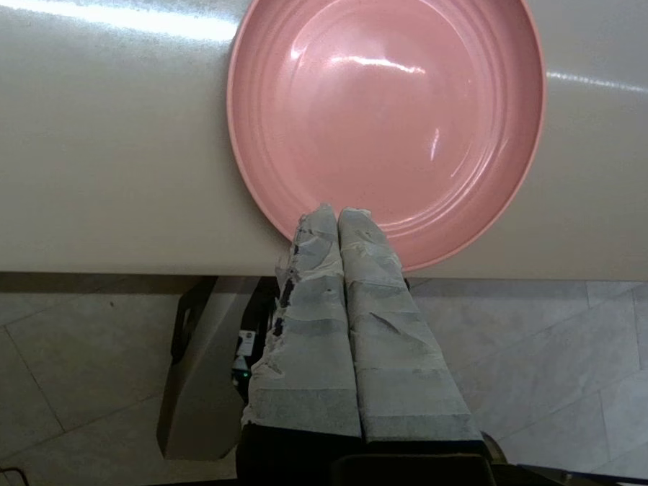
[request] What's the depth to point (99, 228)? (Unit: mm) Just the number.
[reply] 266
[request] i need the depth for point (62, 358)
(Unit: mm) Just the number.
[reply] 1126
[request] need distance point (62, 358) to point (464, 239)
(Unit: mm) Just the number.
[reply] 1146
